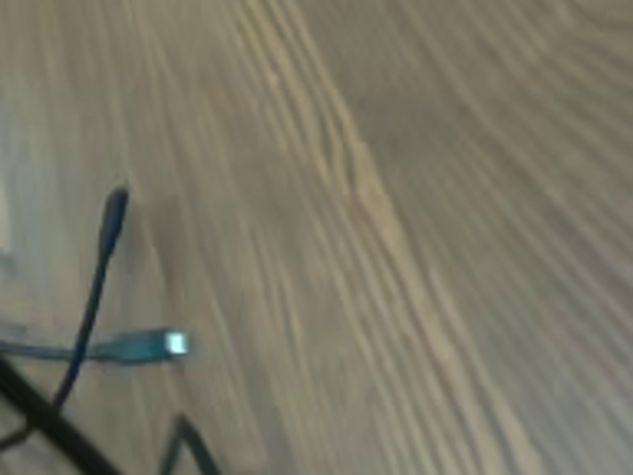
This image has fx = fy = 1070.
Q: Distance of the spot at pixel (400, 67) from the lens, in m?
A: About 0.457 m
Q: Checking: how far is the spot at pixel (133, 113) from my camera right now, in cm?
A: About 49.4 cm
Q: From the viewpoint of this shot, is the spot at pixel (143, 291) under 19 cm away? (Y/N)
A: N
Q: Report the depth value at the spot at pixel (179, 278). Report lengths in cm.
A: About 44.1 cm
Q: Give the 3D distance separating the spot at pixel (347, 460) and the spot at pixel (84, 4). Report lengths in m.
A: About 0.287 m
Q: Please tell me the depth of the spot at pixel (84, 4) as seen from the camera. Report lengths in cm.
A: About 54.4 cm
